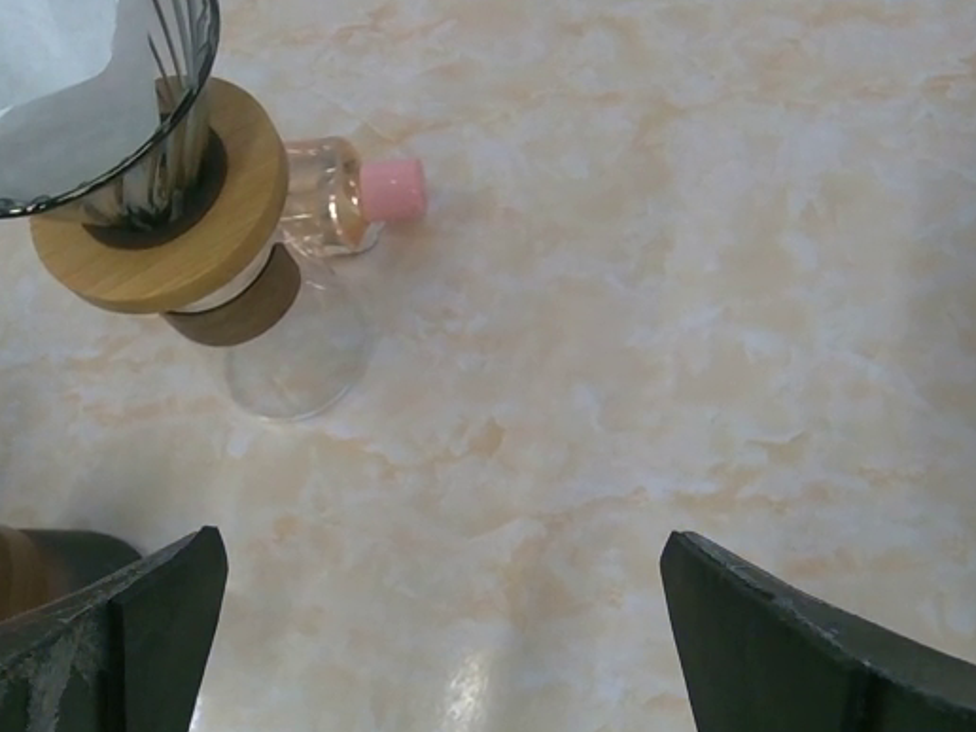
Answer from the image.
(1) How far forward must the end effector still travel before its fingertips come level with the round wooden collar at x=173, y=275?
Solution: Ignoring sideways offset, the round wooden collar at x=173, y=275 is ahead of the fingertips along the gripper's axis by 132 millimeters.
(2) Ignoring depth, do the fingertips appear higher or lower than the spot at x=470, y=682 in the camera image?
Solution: The fingertips are higher in the camera image.
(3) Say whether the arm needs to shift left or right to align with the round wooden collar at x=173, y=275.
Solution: With the gripper as reference, the round wooden collar at x=173, y=275 sits to the left.
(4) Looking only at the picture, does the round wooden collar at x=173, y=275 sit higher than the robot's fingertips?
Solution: Yes.
